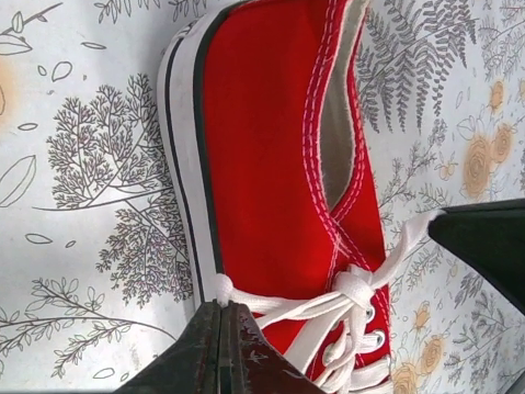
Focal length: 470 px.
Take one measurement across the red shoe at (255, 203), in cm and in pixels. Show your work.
Physical size ~ 7.4 cm
Opposite edges: (184, 216), (373, 183)
Apparent size = sqrt((373 - 184)**2 + (216 - 183)**2) = 192 px
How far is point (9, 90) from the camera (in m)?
0.149
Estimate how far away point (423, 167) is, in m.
0.301
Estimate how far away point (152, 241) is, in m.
0.189
